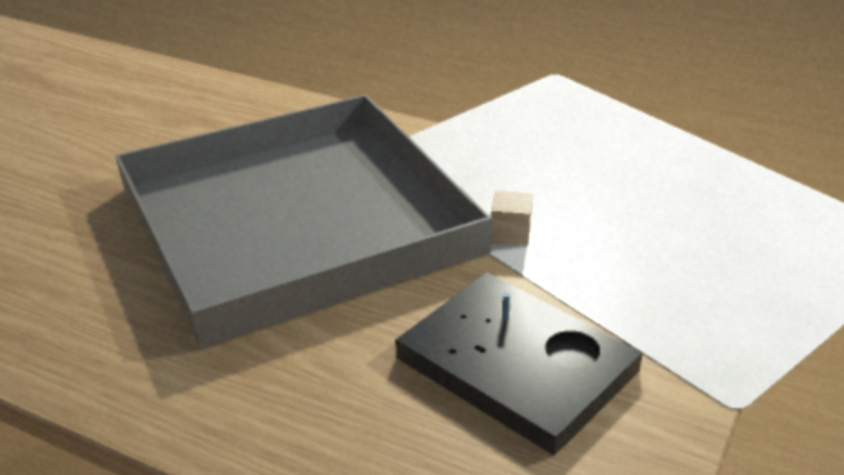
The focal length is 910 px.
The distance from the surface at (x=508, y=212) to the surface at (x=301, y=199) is 21cm.
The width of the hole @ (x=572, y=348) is 4cm.
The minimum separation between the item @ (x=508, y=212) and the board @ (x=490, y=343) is 6cm.
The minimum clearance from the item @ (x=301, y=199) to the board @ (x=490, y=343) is 4cm.
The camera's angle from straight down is 54 deg.
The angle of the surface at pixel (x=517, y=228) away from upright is 0 deg.
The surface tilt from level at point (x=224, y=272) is 0 deg.
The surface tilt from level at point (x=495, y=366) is 0 deg.
